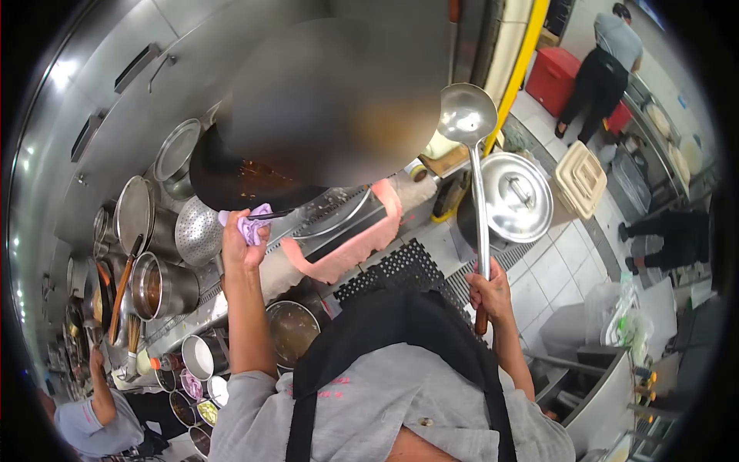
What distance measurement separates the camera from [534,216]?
27.67 inches

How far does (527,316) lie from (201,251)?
5.654 ft

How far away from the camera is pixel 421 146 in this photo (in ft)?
2.505

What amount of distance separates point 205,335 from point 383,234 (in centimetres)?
71.6

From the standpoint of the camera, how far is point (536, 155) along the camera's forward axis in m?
1.362

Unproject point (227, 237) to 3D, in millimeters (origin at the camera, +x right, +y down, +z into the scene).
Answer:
(-232, 2, 350)

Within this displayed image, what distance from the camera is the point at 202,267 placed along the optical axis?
69.9 centimetres

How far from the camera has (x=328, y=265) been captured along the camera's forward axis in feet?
2.303

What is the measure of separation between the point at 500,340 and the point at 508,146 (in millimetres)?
1468

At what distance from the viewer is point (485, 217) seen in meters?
0.410

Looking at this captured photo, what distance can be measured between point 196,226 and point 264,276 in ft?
1.264

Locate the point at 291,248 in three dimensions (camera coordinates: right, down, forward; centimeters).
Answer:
(-20.4, 3.4, 63.3)

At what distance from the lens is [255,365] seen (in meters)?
0.323

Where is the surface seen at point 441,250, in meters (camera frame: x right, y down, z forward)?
(0.446, 0.083, 1.330)

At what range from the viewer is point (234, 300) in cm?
34.1

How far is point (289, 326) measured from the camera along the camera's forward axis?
85.4 centimetres

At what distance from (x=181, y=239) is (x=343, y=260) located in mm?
615
